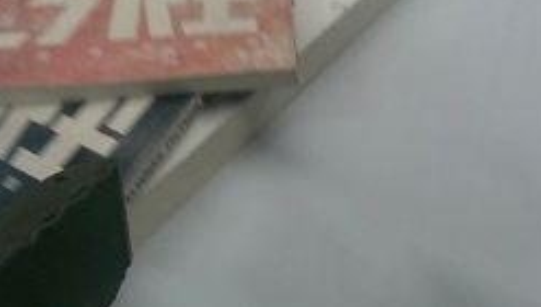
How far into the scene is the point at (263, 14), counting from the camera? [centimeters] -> About 12.7 centimeters.
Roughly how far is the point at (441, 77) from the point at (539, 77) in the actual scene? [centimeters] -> Roughly 3.3 centimeters.
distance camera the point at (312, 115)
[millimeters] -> About 150 millimeters.
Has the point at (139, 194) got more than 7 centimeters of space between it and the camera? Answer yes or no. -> yes
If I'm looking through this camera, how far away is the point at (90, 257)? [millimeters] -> Approximately 74 millimeters.
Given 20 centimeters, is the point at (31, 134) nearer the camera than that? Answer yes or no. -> yes
